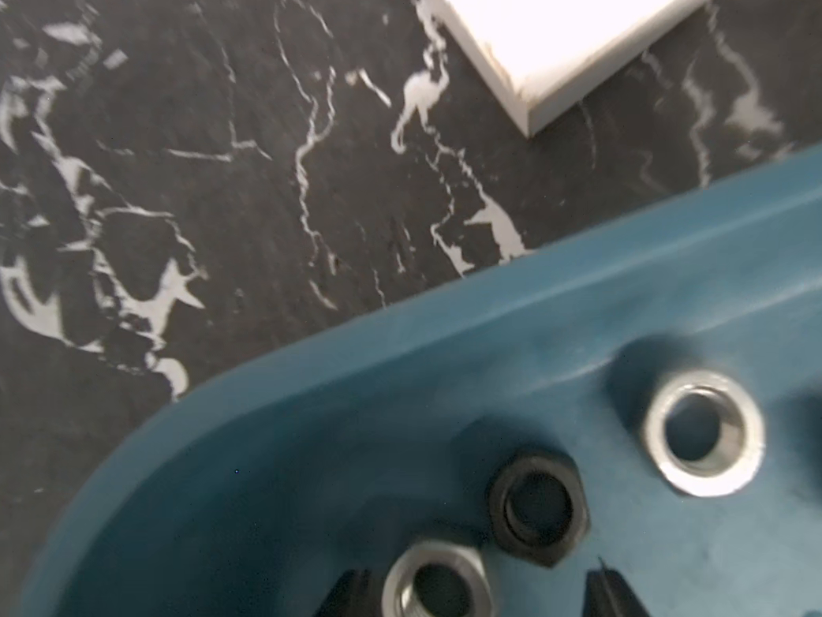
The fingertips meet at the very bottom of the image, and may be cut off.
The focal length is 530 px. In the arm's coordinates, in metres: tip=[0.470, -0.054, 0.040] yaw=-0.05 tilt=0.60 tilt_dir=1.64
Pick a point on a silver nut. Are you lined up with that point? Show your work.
Silver nut: at (441, 607)
Spot straight below the gripper: (493, 556)
Gap right in the picture: about -0.012 m
Gap up in the picture: about -0.013 m
Picture right, in the arm's axes = (cos(yaw), sin(yaw)) = (cos(-0.05), sin(-0.05)) = (0.999, -0.050)
Picture up, in the arm's axes = (-sin(yaw), cos(yaw)) = (0.050, 0.999)
Move = gap right * picture right + gap up * picture up = -0.012 * (0.999, -0.050) + (-0.013) * (0.050, 0.999) = (-0.013, -0.012) m
Goal = tip + move = (0.470, -0.054) + (-0.013, -0.012) = (0.457, -0.066) m
Distance to move = sqrt((-0.013)^2 + (-0.012)^2) = 0.018 m
Lined up (within 0.02 m)? 0.018 < 0.02, so yes
